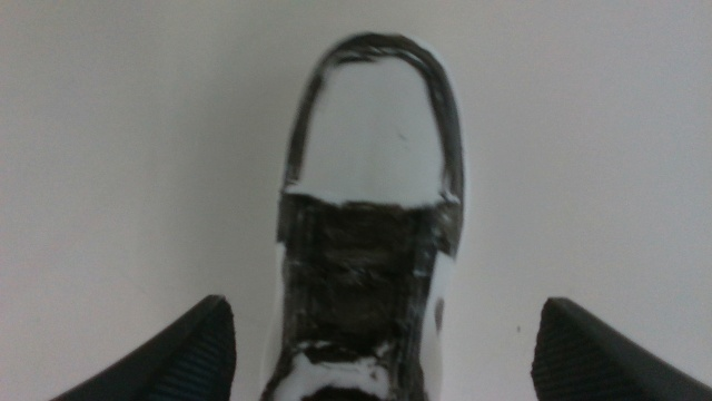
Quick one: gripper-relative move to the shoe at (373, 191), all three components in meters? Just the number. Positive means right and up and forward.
[-0.002, 0.032, 0.015]

